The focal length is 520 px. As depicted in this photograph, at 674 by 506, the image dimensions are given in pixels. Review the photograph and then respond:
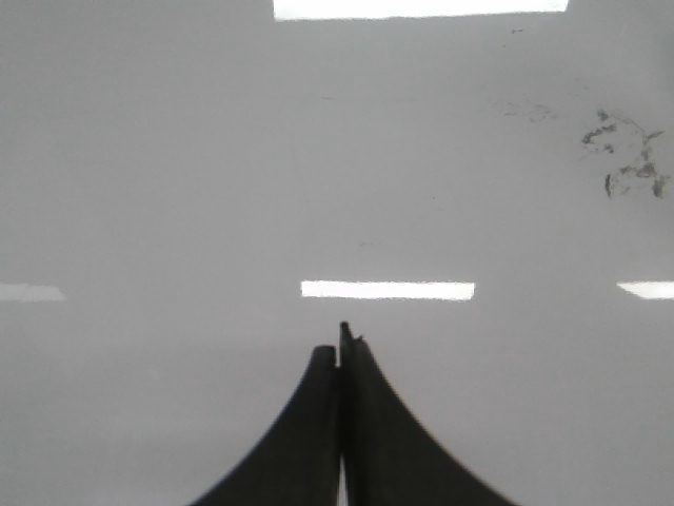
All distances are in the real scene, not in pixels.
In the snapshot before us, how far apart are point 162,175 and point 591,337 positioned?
29.0 cm

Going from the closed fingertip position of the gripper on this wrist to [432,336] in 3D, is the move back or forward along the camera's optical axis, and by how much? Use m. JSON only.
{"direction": "forward", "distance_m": 0.206}

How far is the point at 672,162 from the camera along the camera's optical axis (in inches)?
13.16

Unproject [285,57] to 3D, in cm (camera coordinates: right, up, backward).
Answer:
(-3.2, 12.4, -35.2)

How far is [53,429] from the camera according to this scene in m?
0.32

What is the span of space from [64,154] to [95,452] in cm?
19.2

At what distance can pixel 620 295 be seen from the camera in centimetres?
32.2

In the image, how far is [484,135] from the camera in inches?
13.40

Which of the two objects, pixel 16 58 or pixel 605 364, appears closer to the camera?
pixel 605 364

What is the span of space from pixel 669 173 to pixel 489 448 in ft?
0.68

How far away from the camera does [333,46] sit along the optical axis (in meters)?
0.35

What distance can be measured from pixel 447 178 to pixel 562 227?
0.257ft

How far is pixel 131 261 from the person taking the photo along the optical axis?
1.103ft

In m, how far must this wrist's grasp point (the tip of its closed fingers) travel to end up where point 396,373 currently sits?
0.21

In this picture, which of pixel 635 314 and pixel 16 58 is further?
pixel 16 58

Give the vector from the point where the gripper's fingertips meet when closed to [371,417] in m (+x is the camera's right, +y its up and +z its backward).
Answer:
(0.003, 0.004, 0.035)

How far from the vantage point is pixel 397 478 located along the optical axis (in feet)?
0.22

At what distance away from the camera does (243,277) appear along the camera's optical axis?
332 mm

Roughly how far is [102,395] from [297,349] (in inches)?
4.87

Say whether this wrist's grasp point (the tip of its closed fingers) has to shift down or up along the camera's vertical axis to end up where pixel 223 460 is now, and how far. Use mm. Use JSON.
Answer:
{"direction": "down", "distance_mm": 101}

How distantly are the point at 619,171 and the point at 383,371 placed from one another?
197 mm

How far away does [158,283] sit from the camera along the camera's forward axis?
334mm

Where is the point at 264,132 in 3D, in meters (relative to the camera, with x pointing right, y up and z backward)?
(-0.046, 0.072, -0.346)

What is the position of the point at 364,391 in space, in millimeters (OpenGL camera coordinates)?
(5, -26, -90)
